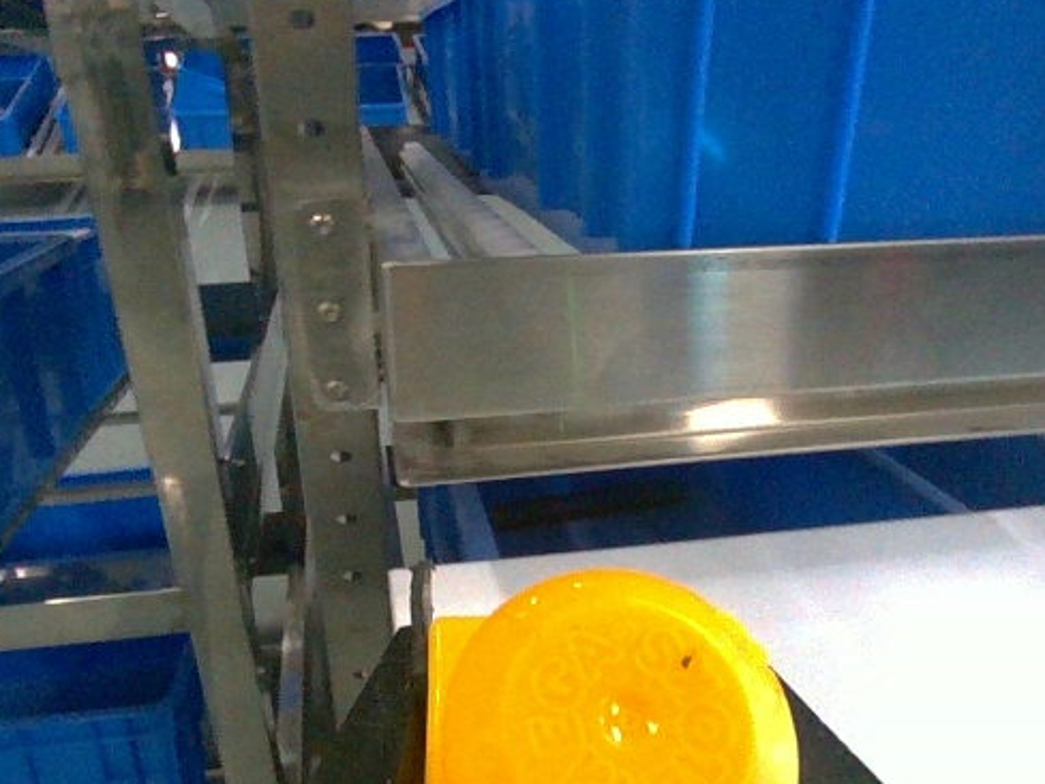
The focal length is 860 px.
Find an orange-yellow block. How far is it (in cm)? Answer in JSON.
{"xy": [615, 744], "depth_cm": 6.5}
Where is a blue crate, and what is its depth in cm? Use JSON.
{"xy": [33, 755], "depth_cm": 76.8}
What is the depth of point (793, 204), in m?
0.367
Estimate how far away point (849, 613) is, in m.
0.447
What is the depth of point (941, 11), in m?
0.343
